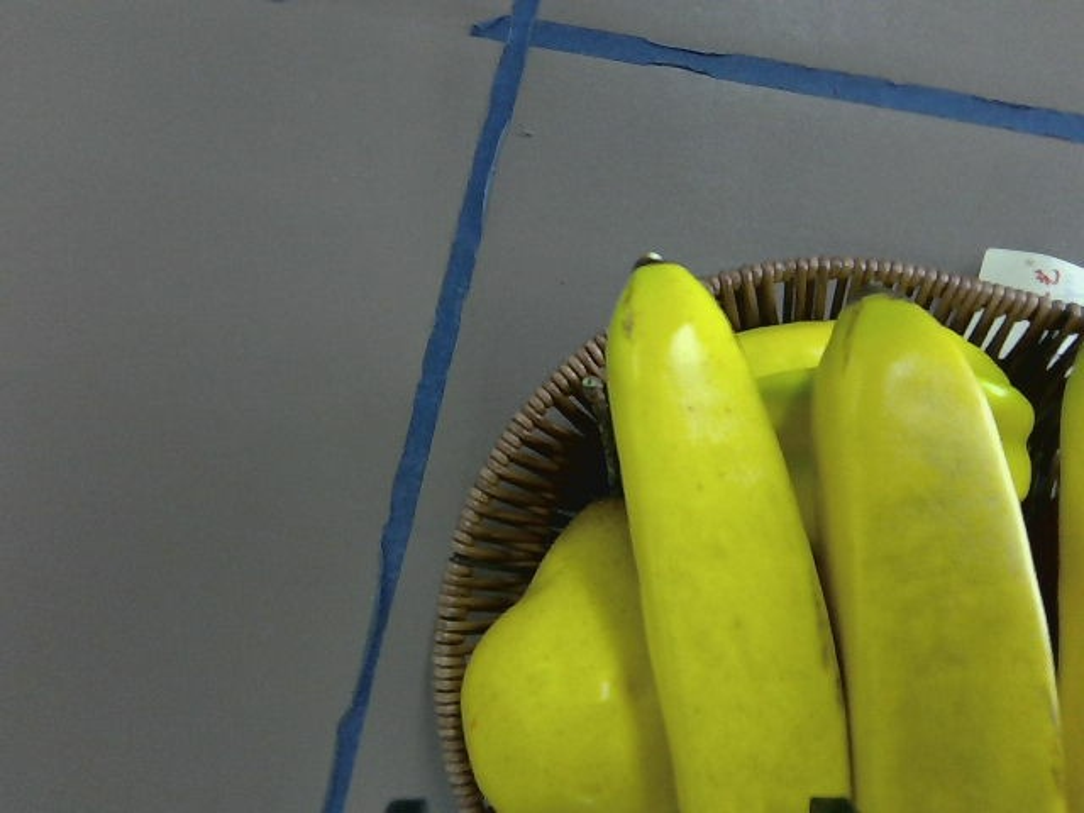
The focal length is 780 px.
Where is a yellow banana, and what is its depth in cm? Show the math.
Pixel: (735, 617)
Endpoints: (634, 555), (800, 522)
Size in the image = sqrt((800 - 634)^2 + (555 - 522)^2) = 169 px
Physical size: about 3.5 cm
Depth = focal length * physical size / size in the image = 780 * 3.5 / 169 = 16.2 cm
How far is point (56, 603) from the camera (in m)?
0.288
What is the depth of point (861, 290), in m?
0.223
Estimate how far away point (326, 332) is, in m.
0.285
